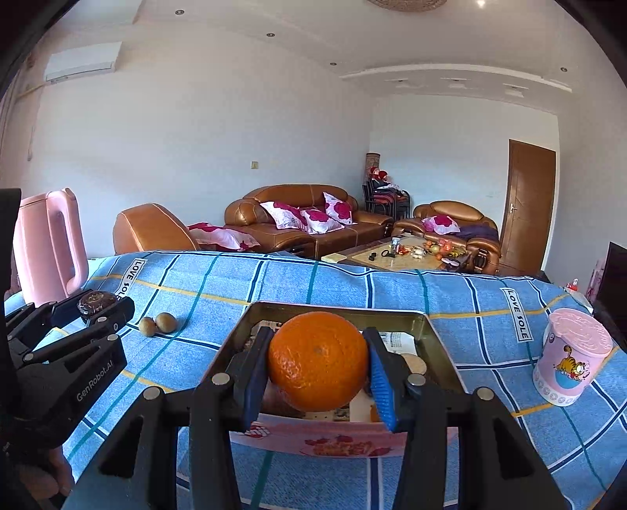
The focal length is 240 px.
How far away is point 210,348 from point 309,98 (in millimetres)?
3630

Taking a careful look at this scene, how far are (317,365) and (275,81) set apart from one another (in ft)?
10.996

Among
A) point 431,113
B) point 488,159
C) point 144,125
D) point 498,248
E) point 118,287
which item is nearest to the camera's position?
point 118,287

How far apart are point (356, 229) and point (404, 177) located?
6.319 ft

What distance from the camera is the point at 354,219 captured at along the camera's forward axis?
3283 mm

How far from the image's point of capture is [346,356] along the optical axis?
0.092 m

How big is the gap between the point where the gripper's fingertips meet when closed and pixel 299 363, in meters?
0.041

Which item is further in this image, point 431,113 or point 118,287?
point 431,113

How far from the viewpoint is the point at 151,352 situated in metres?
0.226

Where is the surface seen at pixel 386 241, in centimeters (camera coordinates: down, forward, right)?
(-26.8, 215.0, 64.9)

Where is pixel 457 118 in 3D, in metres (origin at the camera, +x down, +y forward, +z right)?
(-2.612, 3.000, 2.438)

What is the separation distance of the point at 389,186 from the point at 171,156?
10.458ft

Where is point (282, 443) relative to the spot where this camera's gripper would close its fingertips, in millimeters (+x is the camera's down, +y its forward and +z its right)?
(87, 9, -25)

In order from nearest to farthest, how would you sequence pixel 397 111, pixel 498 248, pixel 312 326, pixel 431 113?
pixel 312 326 < pixel 498 248 < pixel 431 113 < pixel 397 111

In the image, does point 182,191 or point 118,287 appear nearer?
point 118,287

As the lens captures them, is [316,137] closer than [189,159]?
No

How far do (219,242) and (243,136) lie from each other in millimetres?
1671

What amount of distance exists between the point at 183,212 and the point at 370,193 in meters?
2.920

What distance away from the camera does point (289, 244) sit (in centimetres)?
199.7

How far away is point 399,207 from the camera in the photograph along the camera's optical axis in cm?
369.9

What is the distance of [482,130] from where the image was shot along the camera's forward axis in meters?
2.807

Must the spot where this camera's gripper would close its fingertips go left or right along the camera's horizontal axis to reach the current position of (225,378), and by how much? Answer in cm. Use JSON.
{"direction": "left", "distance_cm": 3.2}

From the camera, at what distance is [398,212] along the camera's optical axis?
12.161 feet

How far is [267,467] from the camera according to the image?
5.09 inches

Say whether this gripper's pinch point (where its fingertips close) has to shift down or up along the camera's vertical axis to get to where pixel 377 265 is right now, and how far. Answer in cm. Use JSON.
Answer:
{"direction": "up", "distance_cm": 6.9}

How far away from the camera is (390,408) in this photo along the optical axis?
0.066 meters

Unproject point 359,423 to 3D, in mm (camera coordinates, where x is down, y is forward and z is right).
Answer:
(94, 125, 26)
